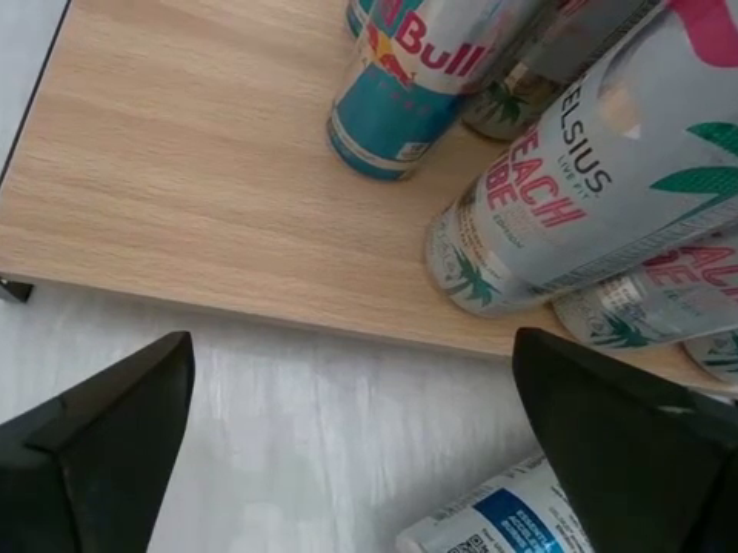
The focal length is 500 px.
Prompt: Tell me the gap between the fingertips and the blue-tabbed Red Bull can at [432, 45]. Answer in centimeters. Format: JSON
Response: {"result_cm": 10.8}

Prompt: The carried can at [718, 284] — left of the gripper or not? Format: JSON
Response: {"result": false}

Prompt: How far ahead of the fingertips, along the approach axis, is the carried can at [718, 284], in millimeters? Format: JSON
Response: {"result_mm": 52}

